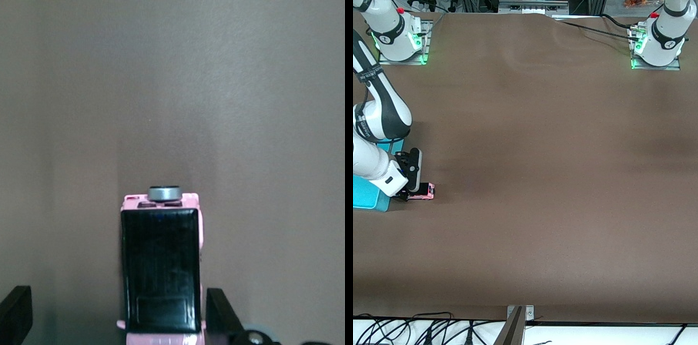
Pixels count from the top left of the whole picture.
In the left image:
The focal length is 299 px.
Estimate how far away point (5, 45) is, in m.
0.216
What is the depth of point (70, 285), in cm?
21.7
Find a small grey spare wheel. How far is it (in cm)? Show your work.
Location: (164, 193)
Opposite edges: (148, 195), (181, 193)
Apparent size = sqrt((181 - 148)^2 + (195 - 193)^2) = 33 px
Physical size ≈ 1.9 cm
Depth = focal length * physical size / apparent size = 299 * 1.9 / 33 = 17.2 cm
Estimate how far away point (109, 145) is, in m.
0.212
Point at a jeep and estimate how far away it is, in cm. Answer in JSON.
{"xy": [162, 286], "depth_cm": 16.1}
